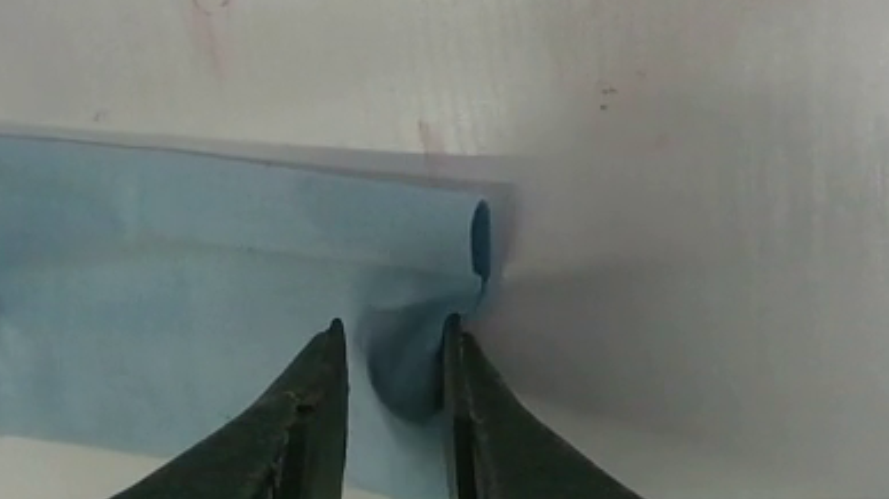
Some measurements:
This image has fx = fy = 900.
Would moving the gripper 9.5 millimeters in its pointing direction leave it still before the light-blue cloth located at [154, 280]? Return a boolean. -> True
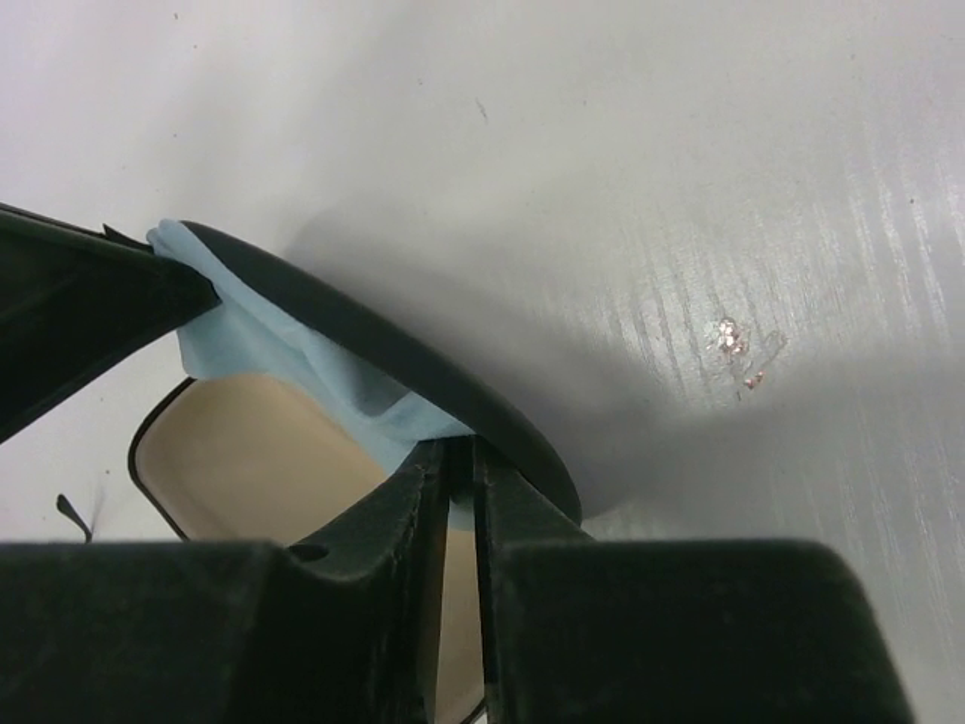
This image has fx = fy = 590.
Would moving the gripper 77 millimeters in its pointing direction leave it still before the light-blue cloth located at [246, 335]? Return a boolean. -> False
